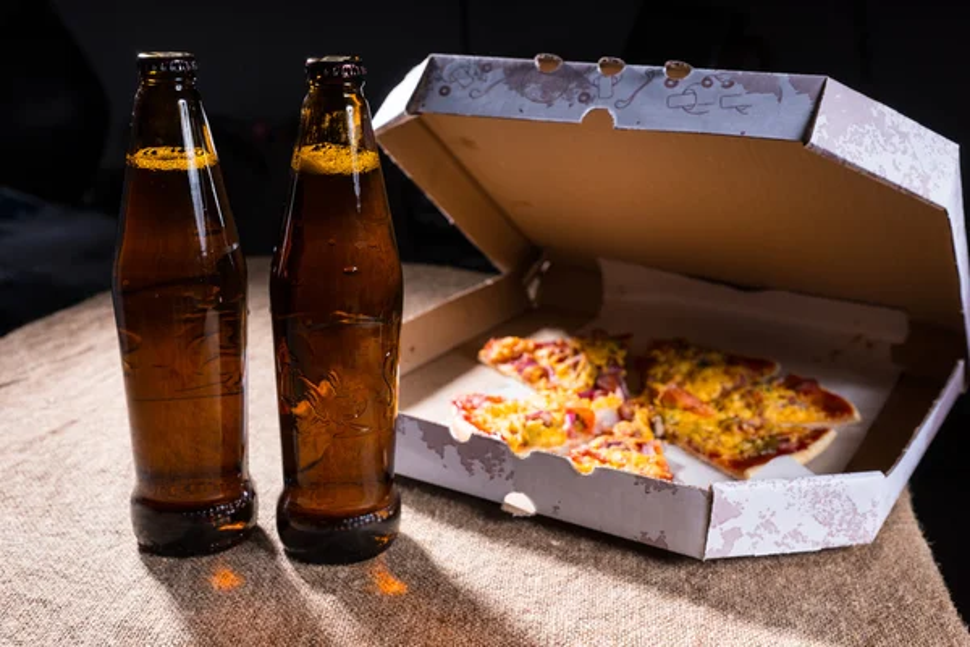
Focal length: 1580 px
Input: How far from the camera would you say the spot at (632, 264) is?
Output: Roughly 1.113 m.
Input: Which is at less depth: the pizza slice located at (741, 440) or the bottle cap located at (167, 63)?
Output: The bottle cap.
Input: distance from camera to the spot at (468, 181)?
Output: Roughly 1.017 m.
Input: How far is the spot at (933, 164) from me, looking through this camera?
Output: Roughly 0.789 m.
